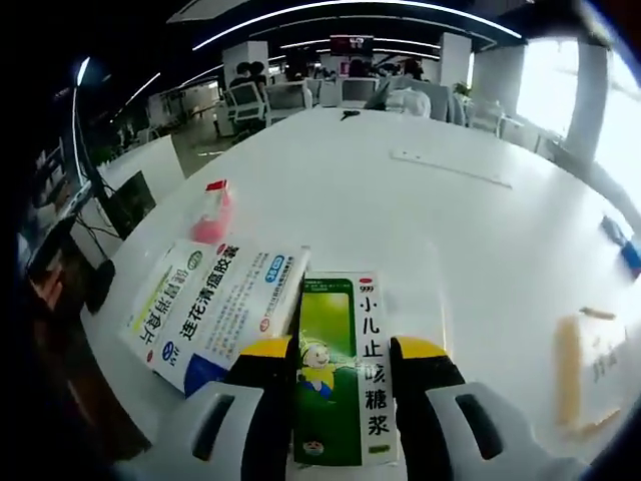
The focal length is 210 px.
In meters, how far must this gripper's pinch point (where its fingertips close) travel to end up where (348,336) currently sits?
0.02

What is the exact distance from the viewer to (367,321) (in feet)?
0.38

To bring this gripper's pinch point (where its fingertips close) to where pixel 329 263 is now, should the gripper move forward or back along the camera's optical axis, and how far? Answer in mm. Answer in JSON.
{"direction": "forward", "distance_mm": 95}

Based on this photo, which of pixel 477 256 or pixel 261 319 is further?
pixel 477 256

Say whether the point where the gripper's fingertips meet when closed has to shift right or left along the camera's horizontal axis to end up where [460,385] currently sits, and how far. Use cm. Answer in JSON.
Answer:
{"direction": "right", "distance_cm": 3.2}

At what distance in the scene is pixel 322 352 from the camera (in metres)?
0.10

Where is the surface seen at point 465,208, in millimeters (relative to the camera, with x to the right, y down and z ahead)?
(193, -56, 295)

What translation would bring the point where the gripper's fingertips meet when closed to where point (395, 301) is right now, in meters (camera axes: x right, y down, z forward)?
(0.037, -0.003, 0.062)

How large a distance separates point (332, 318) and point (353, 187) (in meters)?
0.25

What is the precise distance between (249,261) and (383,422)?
0.13 meters

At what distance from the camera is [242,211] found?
0.951 ft

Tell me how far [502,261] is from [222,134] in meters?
4.64

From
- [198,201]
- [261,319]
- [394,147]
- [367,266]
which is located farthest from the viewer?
[394,147]

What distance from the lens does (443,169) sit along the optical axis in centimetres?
39.5

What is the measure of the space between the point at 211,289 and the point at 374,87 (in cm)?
251.2

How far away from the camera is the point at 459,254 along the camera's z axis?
9.05 inches

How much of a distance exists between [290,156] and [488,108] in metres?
3.31

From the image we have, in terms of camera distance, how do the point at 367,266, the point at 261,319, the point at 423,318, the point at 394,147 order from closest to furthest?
the point at 261,319, the point at 423,318, the point at 367,266, the point at 394,147

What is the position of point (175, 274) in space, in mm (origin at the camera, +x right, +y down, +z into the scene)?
(-137, 24, 133)

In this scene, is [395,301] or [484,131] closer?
[395,301]

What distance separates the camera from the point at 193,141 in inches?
129.02

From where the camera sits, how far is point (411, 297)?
0.19 m

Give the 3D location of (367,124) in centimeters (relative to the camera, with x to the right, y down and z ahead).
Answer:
(8.0, -40.9, 64.2)

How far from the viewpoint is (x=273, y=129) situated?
24.93 inches

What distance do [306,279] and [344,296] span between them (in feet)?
0.09

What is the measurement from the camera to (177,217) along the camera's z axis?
28.9 cm

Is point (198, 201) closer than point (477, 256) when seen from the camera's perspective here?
No
